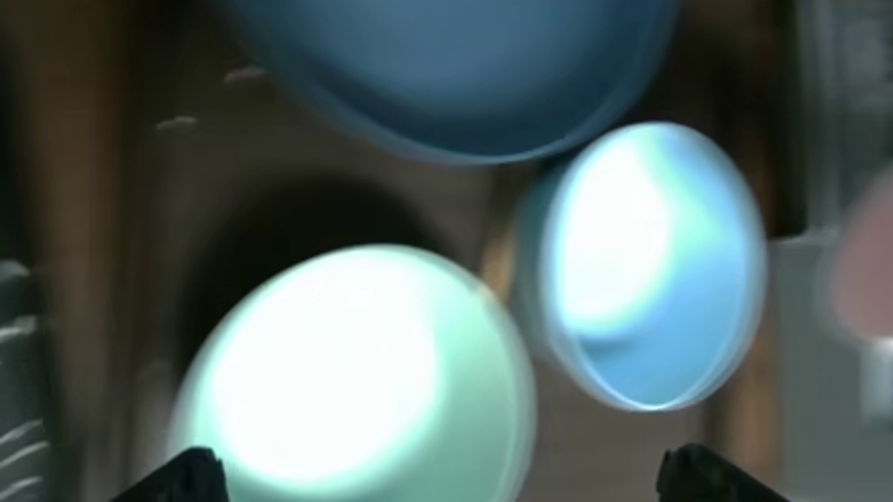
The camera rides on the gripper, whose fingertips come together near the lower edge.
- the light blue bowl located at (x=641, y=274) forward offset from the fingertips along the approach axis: 219 mm.
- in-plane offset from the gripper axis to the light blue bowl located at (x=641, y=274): Right: 100 mm; down: 85 mm.
